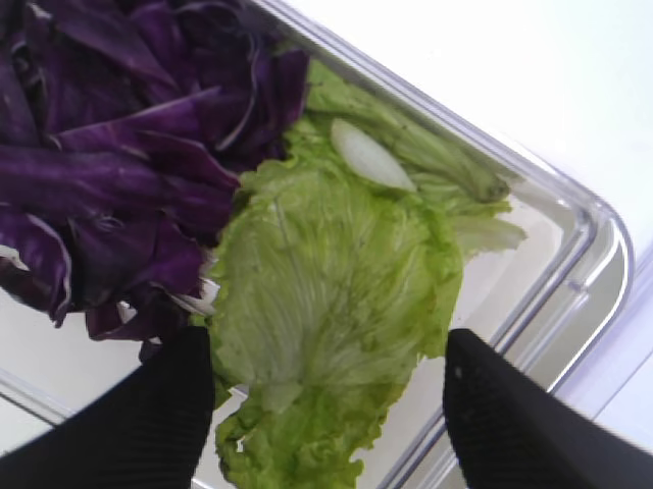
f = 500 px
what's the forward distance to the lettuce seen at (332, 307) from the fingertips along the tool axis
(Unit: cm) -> 3.5 cm.
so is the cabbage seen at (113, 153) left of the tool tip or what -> Yes.
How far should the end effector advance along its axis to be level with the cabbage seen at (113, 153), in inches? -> 1.9 in.
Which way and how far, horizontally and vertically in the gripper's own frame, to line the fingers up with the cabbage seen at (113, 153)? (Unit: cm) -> Left: 6.3 cm; up: 4.1 cm.
